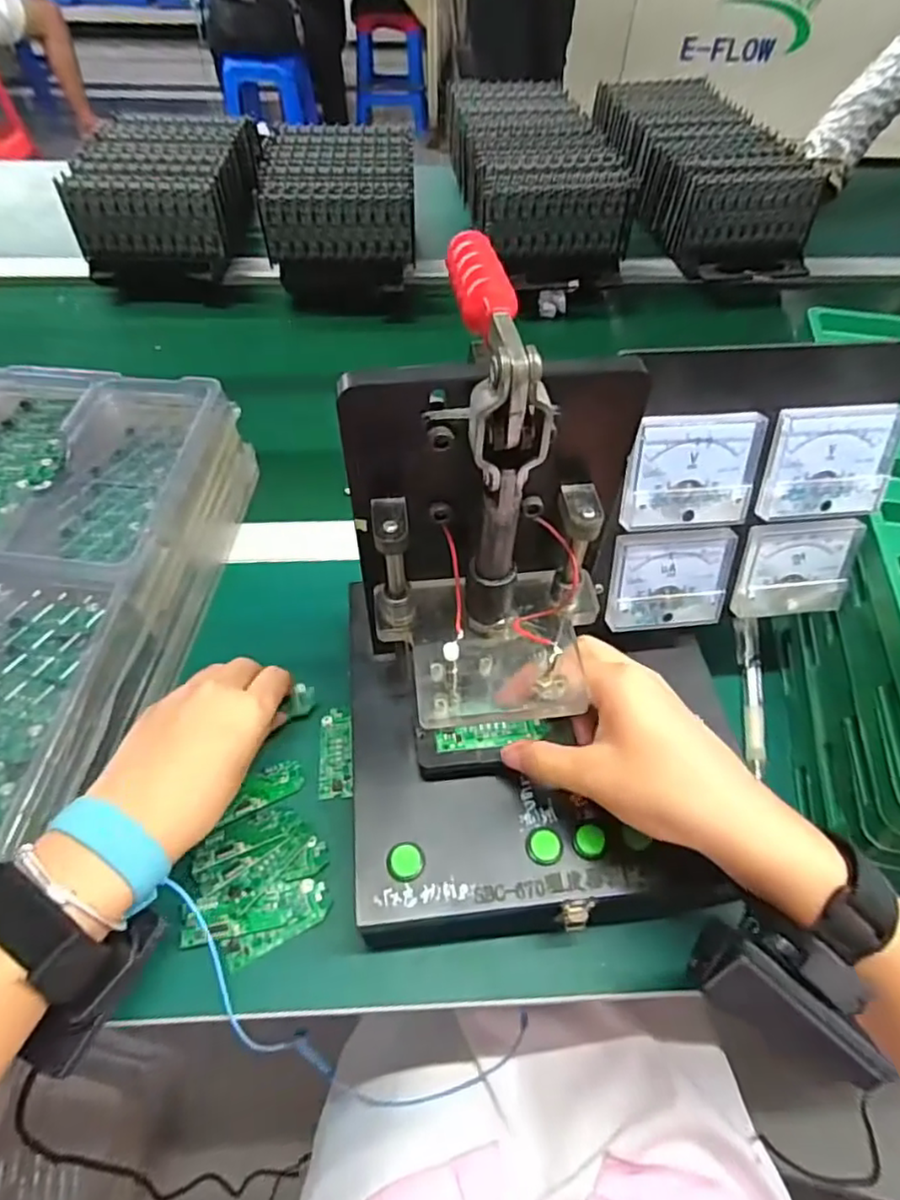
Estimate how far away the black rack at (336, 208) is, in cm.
75.0
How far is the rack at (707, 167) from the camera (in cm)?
83.1
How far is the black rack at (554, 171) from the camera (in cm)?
80.1
